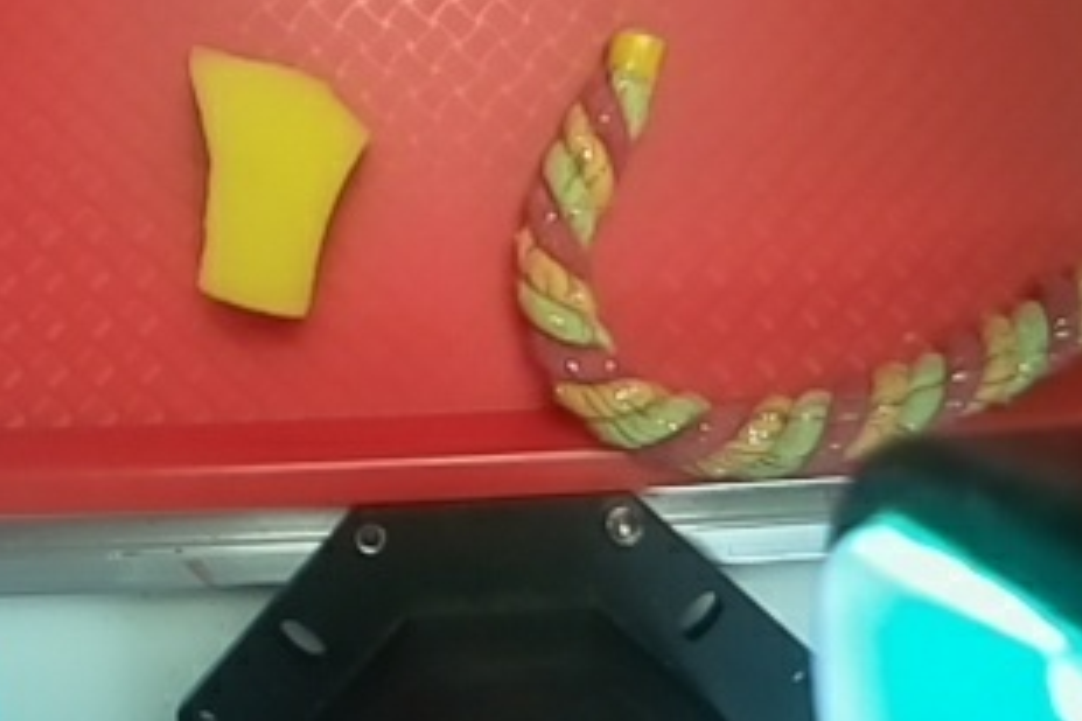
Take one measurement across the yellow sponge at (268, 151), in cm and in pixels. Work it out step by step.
True span ≈ 5.8 cm
Endpoints: (236, 305), (286, 69)
Span in the image = sqrt((286 - 236)^2 + (305 - 69)^2) = 241 px
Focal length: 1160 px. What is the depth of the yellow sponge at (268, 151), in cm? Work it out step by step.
Distance from the camera = focal length * true span / span in the image = 1160 * 5.8 / 241 = 27.9 cm
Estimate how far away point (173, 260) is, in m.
0.283
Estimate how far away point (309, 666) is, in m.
0.260
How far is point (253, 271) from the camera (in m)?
0.273
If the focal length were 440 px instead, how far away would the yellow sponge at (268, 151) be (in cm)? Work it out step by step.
Distance from the camera = focal length * true span / span in the image = 440 * 5.8 / 241 = 10.6 cm
